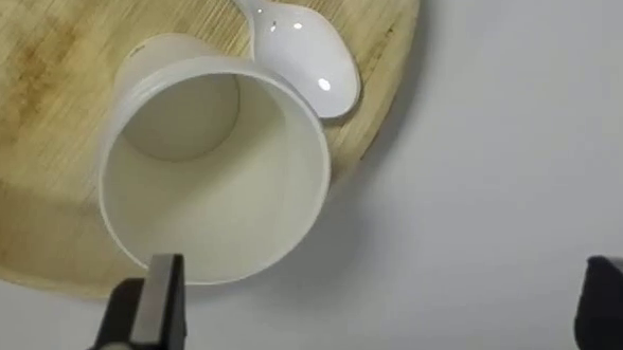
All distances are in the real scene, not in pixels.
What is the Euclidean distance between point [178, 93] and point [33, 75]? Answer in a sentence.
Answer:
The vector from point [178, 93] to point [33, 75] has a length of 0.063 m.
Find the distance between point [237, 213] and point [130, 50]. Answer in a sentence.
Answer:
Between point [237, 213] and point [130, 50], the distance is 0.090 m.
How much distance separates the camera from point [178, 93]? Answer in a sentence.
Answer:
Point [178, 93] is at a depth of 0.312 m.
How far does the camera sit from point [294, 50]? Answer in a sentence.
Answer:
From the lens, point [294, 50] is about 0.322 m away.
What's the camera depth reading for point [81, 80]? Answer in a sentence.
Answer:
In this image, the depth of point [81, 80] is roughly 0.312 m.
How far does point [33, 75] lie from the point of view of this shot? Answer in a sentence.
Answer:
From the viewpoint of this photo, point [33, 75] is 0.304 m away.
